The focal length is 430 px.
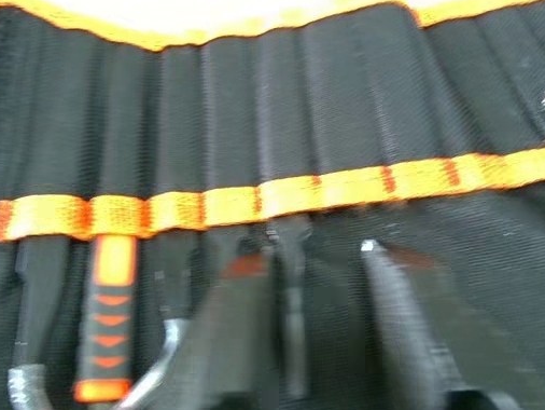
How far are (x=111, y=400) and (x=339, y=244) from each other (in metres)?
0.057

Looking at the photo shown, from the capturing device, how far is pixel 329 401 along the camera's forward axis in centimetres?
7.8

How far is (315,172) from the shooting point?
101mm

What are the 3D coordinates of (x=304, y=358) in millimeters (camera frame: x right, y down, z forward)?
(6, 30, 82)

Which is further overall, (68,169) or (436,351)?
(68,169)

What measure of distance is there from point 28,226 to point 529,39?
14.5 cm

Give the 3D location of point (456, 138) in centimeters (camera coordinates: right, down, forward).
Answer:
(4.3, -1.6, 9.9)

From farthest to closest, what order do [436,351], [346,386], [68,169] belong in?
[68,169]
[346,386]
[436,351]

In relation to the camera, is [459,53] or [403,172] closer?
[403,172]

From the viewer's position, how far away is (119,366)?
0.086 metres

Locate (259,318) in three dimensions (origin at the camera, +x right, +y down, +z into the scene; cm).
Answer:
(-0.2, 1.8, 6.7)

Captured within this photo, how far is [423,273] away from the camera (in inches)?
2.91

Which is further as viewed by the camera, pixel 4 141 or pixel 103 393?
pixel 4 141

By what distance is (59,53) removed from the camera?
4.83 inches

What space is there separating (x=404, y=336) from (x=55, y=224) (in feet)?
0.256

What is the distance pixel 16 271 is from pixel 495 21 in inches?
5.84

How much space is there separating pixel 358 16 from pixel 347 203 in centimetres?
6.5

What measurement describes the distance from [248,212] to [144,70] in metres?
0.058

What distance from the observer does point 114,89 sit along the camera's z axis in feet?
0.393

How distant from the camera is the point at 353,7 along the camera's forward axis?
12.7cm

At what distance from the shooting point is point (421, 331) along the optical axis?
61 millimetres

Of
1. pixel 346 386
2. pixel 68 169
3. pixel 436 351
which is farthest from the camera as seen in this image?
pixel 68 169

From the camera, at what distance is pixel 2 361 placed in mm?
84
